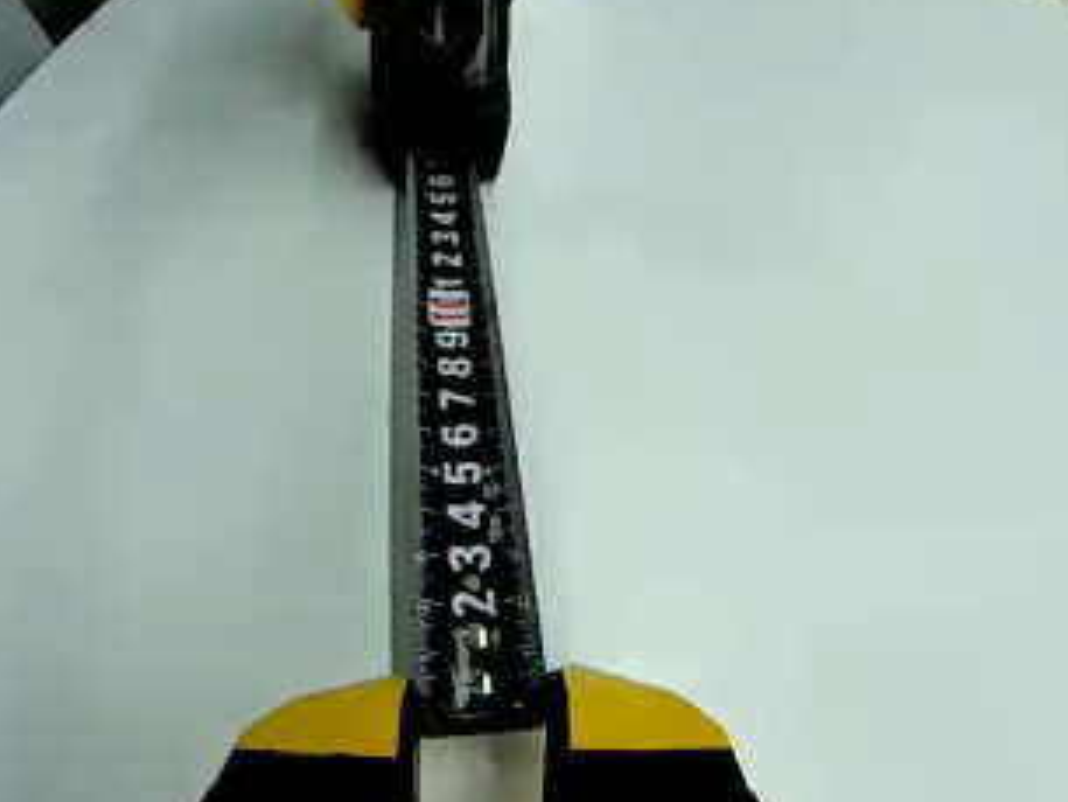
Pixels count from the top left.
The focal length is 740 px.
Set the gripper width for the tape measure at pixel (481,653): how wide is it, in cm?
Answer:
2.4
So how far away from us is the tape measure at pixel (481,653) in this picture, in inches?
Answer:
4.7
